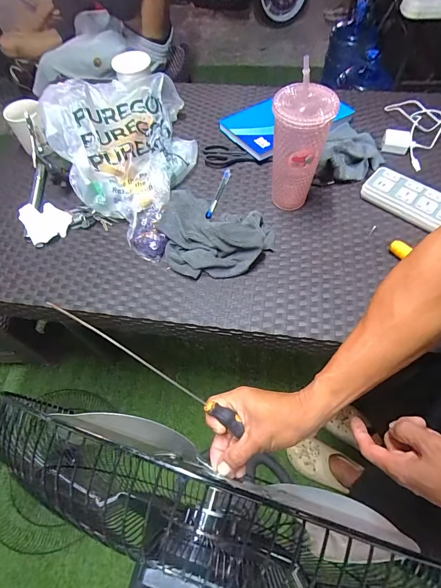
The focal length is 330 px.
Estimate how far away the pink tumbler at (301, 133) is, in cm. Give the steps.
Edge pixels: (308, 56), (287, 211)
Actual size across the line of sight ≈ 28.9 cm
Size in the image = √((308 - 287)² + (211 - 56)²) = 156 px
Depth = focal length × actual size / size in the image = 330 × 28.9 / 156 = 61.1 cm
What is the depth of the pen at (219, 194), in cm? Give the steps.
Edge pixels: (229, 168), (207, 219)
Actual size across the line of sight ≈ 12.0 cm
Size in the image = √((229 - 207)² + (219 - 168)²) = 56 px
Depth = focal length × actual size / size in the image = 330 × 12.0 / 56 = 70.7 cm
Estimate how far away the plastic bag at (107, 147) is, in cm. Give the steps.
Edge pixels: (48, 143), (197, 143)
Actual size across the line of sight ≈ 32.4 cm
Size in the image = 197 - 48 = 149 px
Depth = focal length × actual size / size in the image = 330 × 32.4 / 149 = 71.8 cm
